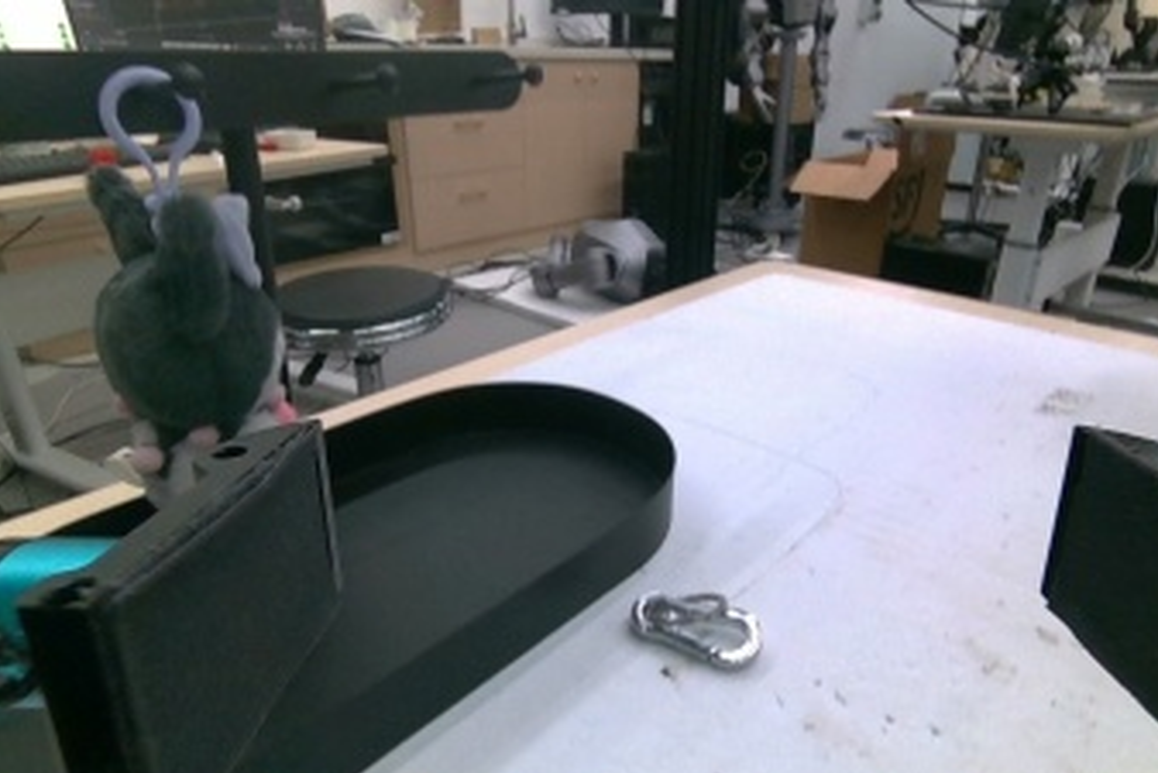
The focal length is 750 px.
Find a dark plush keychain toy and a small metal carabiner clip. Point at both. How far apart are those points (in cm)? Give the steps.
Dark plush keychain toy: pixel (187, 317), depth ~ 22.8 cm
Small metal carabiner clip: pixel (699, 626), depth ~ 27.3 cm
Difference across the image ~ 19.5 cm
Depth difference = 27.3 - 22.8 = 4.5 cm
Straight-line distance = sqrt(difference across the image**2 + depth difference**2) = sqrt(19.5**2 + 4.5**2) = 20.0 cm
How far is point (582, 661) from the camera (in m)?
0.265
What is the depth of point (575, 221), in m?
3.421
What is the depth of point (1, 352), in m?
1.425
